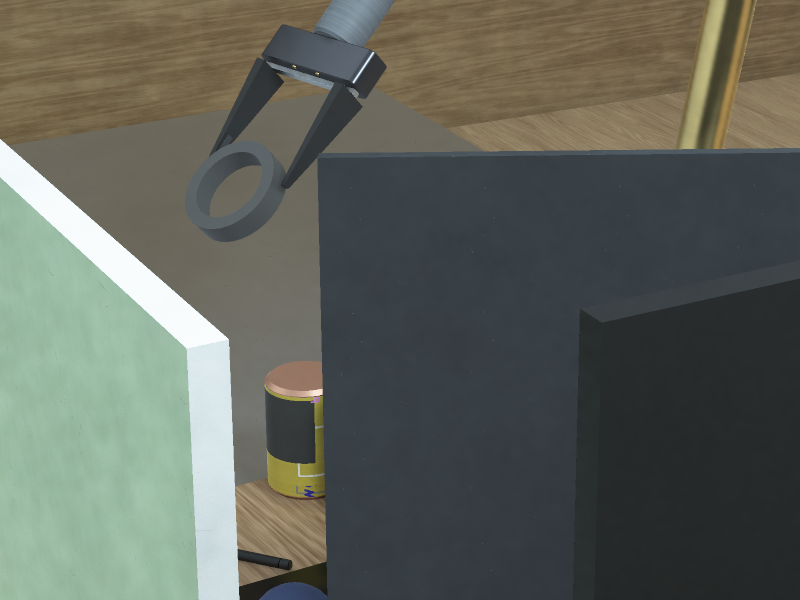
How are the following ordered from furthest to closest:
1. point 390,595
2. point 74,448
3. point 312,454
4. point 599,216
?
point 312,454 → point 390,595 → point 599,216 → point 74,448

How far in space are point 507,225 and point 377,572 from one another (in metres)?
0.291

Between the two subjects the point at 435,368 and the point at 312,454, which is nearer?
the point at 435,368

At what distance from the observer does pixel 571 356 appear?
1642 millimetres

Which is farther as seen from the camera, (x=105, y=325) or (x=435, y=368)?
(x=435, y=368)

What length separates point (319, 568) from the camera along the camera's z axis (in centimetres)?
196.7

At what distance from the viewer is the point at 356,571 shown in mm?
1708

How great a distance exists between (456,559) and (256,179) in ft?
4.188

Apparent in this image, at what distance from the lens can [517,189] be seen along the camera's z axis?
1.593 m

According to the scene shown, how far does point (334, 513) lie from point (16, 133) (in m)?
3.093

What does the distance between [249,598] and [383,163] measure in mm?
494

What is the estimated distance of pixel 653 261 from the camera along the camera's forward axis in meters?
1.615

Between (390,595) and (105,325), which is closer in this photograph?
(105,325)

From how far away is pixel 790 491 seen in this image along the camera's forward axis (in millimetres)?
1198

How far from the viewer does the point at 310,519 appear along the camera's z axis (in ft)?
6.779

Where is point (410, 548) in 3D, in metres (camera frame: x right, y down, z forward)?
(0.008, 0.184, 1.701)

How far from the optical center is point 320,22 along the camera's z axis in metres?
2.280

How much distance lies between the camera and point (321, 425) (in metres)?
2.071

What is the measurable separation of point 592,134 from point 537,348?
3.428 metres

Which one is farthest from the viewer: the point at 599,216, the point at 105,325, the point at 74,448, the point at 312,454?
the point at 312,454

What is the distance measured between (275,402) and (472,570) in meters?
0.412

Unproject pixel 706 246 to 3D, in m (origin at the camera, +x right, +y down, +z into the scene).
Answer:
(0.215, -0.038, 1.611)

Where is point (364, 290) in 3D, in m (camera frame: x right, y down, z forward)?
(-0.025, -0.007, 1.621)
